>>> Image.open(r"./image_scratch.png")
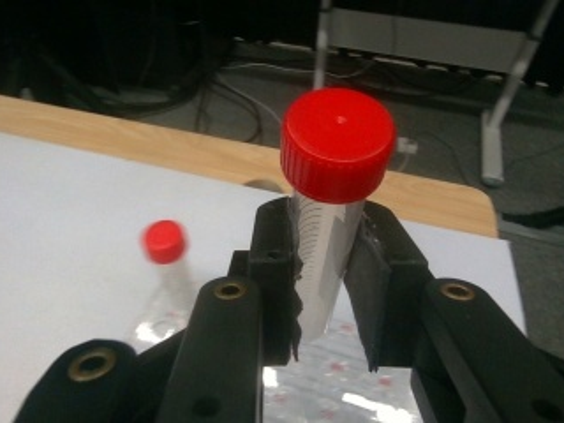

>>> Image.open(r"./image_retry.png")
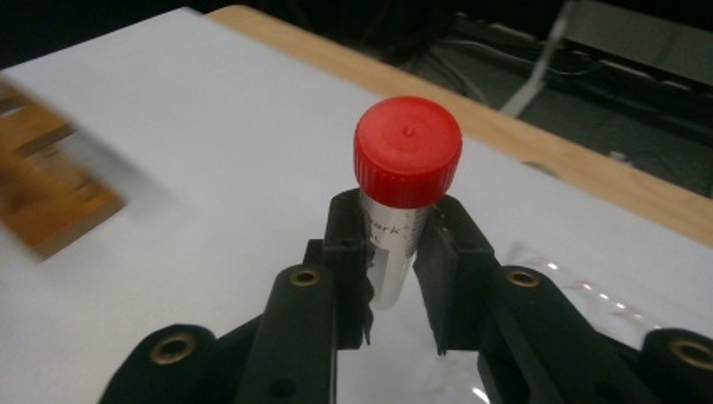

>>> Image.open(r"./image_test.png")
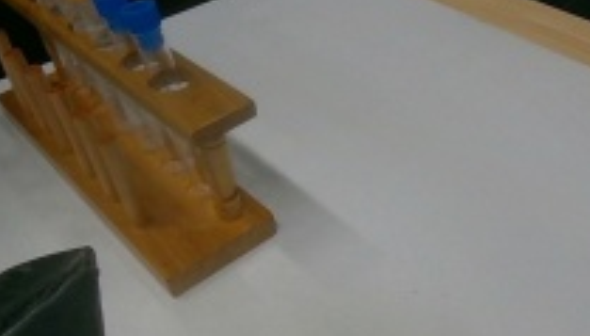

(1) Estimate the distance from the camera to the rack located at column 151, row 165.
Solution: 37.5 cm.
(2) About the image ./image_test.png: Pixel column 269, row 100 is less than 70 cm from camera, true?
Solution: Yes.
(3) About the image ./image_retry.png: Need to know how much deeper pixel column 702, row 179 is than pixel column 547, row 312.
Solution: 120.3 cm.
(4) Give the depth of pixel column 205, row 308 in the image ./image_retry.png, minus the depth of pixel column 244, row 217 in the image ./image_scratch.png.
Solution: -12.2 cm.
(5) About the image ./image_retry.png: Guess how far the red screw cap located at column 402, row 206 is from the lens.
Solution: 7.4 cm.
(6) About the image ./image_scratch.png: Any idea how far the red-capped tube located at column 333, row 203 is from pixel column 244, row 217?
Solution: 30.1 cm.
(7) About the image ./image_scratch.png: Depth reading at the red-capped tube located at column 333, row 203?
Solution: 7.2 cm.
